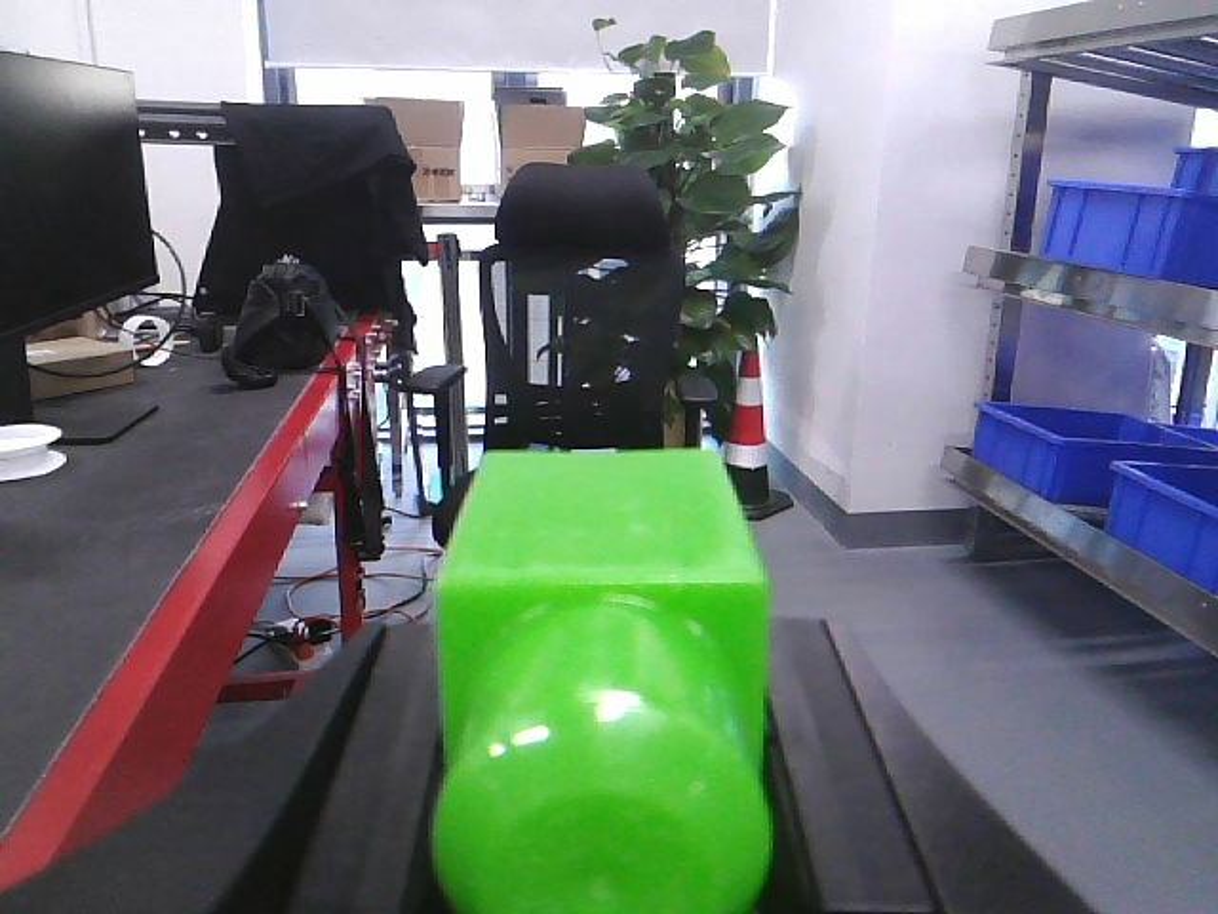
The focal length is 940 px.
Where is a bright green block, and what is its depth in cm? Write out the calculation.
Location: (600, 629)
Opposite edges: (440, 681), (767, 681)
Size in the image = 767 - 440 = 327 px
True size ≈ 3.0 cm
Depth = focal length * true size / size in the image = 940 * 3.0 / 327 = 8.6 cm
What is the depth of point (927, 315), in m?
2.464
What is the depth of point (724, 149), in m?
2.778
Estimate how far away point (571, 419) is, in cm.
216.7
